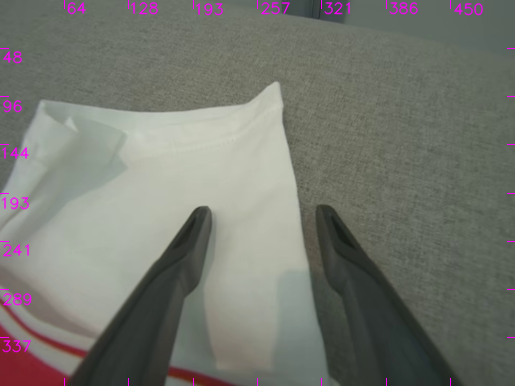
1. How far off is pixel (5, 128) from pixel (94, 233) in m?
0.081 m
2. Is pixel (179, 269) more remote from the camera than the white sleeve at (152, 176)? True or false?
false
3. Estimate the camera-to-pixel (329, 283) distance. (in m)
0.087 m
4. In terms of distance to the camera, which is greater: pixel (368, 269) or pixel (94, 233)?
pixel (94, 233)
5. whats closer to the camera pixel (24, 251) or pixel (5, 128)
pixel (24, 251)
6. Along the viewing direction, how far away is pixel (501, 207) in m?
0.100 m
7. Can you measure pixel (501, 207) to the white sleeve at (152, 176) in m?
0.140 m
